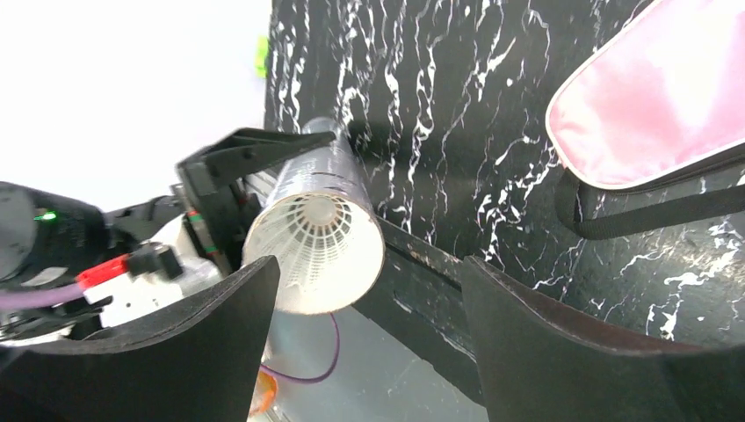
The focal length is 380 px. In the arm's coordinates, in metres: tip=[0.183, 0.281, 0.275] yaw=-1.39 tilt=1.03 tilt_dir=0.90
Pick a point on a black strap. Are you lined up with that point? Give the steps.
Black strap: pixel (720, 202)
Going straight down, the gripper lands at: (598, 206)
Gap right in the picture ≈ 0.077 m
Gap up in the picture ≈ 0.010 m
Picture right, in the arm's axes = (cos(yaw), sin(yaw)) = (cos(-1.39), sin(-1.39)) = (0.180, -0.984)
Picture up, in the arm's axes = (-sin(yaw), cos(yaw)) = (0.984, 0.180)
Move = gap right × picture right + gap up × picture up = 0.077 × (0.180, -0.984) + 0.010 × (0.984, 0.180) = (0.024, -0.074) m
Goal = tip + move = (0.183, 0.281) + (0.024, -0.074) = (0.207, 0.207) m
Distance to move = √(0.024² + (-0.074)²) = 0.078 m
Lined up (within 0.02 m)? 0.078 ≥ 0.02, so no
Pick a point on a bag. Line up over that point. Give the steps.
Bag: pixel (645, 114)
Going straight down, the gripper lands at: (598, 206)
Gap right in the picture ≈ 0.031 m
Gap up in the picture ≈ 0.072 m
Picture right, in the arm's axes = (cos(yaw), sin(yaw)) = (cos(-1.39), sin(-1.39)) = (0.180, -0.984)
Picture up, in the arm's axes = (-sin(yaw), cos(yaw)) = (0.984, 0.180)
Move = gap right × picture right + gap up × picture up = 0.031 × (0.180, -0.984) + 0.072 × (0.984, 0.180) = (0.076, -0.018) m
Goal = tip + move = (0.183, 0.281) + (0.076, -0.018) = (0.259, 0.263) m
Distance to move = √(0.076² + (-0.018)²) = 0.078 m
Lined up already (within 0.02 m)? 0.078 ≥ 0.02, so no
